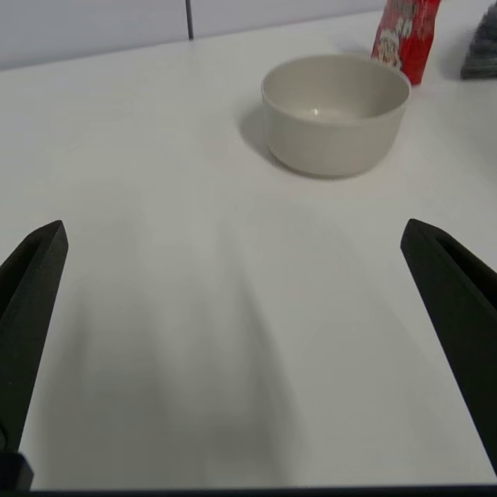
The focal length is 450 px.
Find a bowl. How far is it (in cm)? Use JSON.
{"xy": [333, 95], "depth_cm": 40.3}
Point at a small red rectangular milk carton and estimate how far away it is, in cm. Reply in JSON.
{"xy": [404, 39], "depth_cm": 41.3}
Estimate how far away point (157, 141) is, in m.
0.410
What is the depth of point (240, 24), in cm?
57.5
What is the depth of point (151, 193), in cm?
35.9
